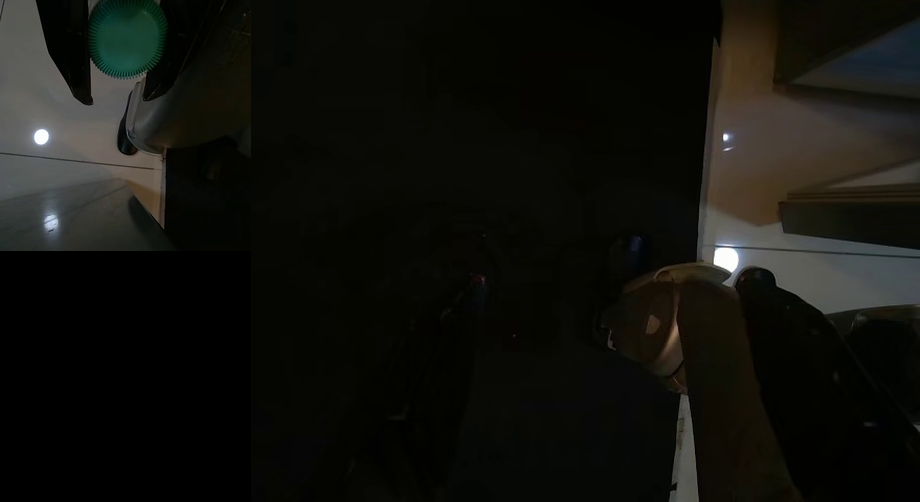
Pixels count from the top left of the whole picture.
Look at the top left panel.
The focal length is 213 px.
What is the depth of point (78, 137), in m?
0.627
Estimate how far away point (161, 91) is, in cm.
9.8
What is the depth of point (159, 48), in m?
0.078
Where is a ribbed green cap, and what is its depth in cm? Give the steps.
Location: (127, 38)
Endpoints: (88, 39), (165, 39)
Span in the image = 165 - 88 = 77 px
Real span ~ 2.8 cm
Distance from the camera = focal length * real span / span in the image = 213 * 2.8 / 77 = 7.7 cm
